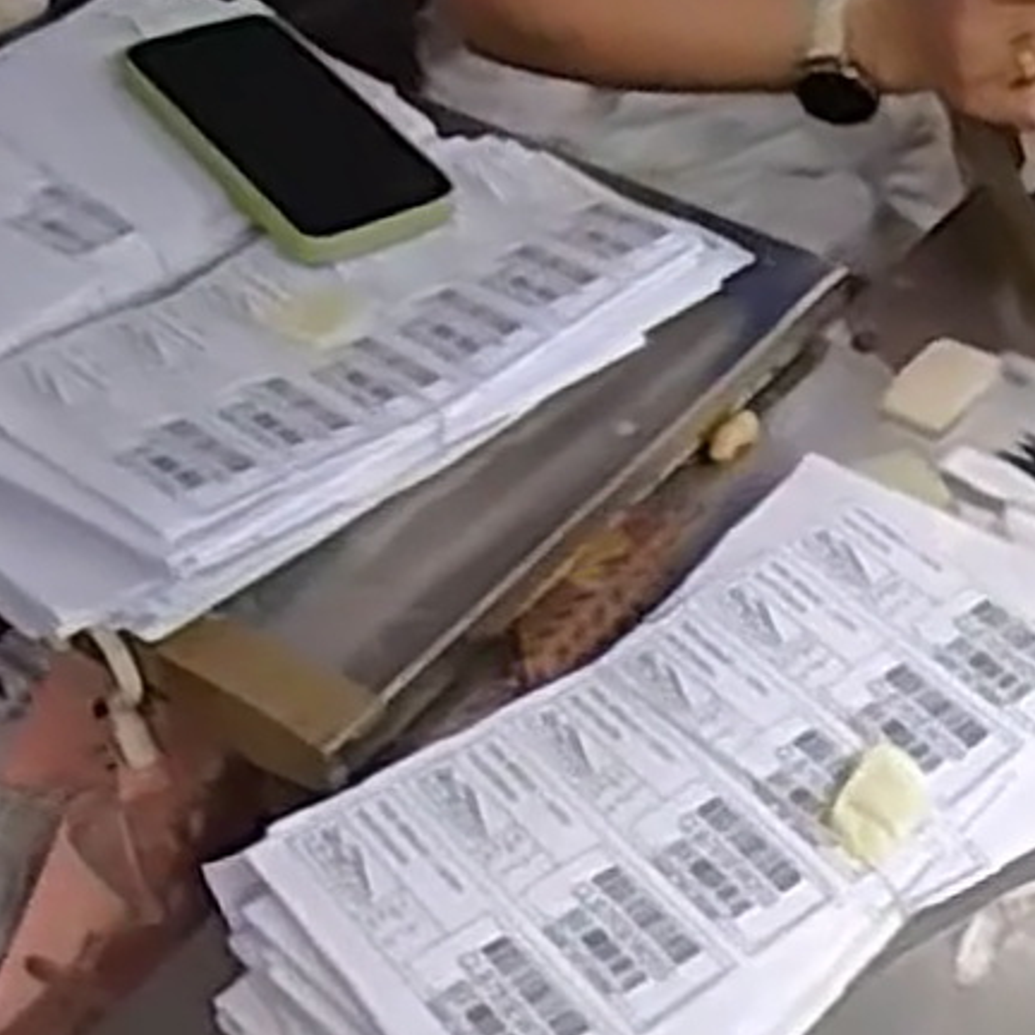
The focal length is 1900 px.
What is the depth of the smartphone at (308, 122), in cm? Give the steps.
Edge pixels: (168, 33), (396, 244)
Physical span across the view ≈ 12.3 cm
Span in the image = √((396 − 168)² + (244 − 33)²) = 311 px
Depth = focal length × physical span / span in the image = 1900 × 12.3 / 311 = 75.1 cm
